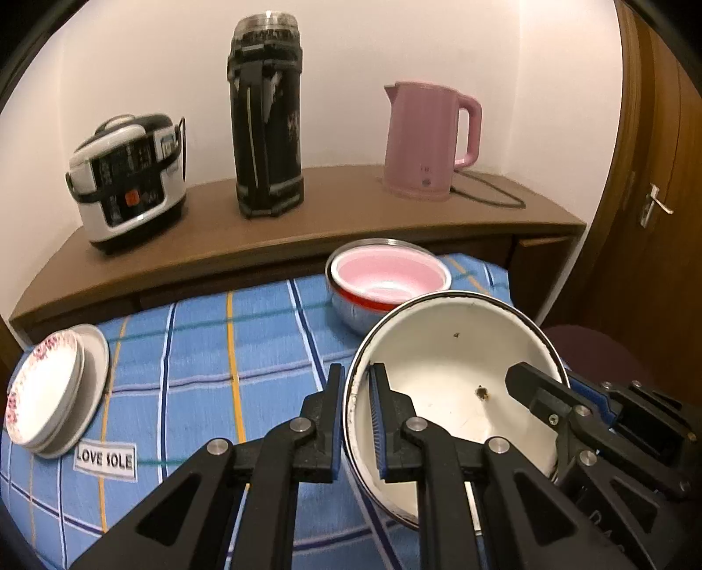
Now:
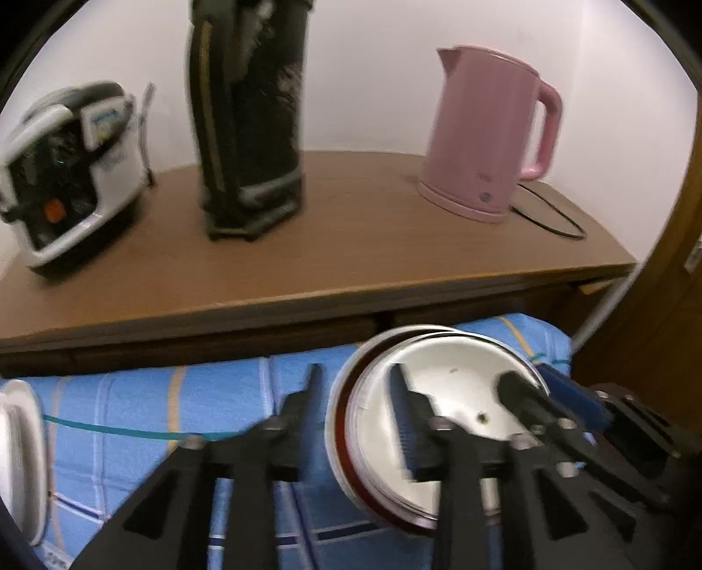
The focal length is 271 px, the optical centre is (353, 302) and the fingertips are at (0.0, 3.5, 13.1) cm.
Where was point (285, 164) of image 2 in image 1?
[293, 171]
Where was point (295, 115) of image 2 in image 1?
[297, 142]
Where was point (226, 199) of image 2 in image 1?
[257, 193]
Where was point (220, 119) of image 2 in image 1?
[257, 144]
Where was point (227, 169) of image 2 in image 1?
[260, 173]
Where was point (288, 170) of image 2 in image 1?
[295, 175]
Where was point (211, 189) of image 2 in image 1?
[249, 187]
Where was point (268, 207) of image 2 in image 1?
[285, 197]
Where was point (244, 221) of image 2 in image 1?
[270, 205]
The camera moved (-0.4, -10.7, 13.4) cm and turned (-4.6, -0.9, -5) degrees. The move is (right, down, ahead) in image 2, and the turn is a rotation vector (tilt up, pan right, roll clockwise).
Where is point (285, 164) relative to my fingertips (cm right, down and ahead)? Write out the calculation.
Same point in image 1: (293, 171)
Lens distortion: too large to triangulate
Depth by eye ≈ 22.0 cm
Right of the camera ≈ -6.2 cm
Down from the camera ≈ -12.7 cm
Offset = (right, down, depth) - fingertips = (-6.2, -12.7, 22.0) - (0.0, 3.5, 13.1) = (-6.2, -16.2, 8.9) cm
Between the fingers? no
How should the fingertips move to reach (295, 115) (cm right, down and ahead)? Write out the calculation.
Same point in image 1: (297, 142)
Lens distortion: too large to triangulate
Depth by eye ≈ 19.7 cm
Right of the camera ≈ -5.2 cm
Down from the camera ≈ -16.8 cm
Offset = (right, down, depth) - fingertips = (-5.2, -16.8, 19.7) - (0.0, 3.5, 13.1) = (-5.2, -20.3, 6.6) cm
Between the fingers? no
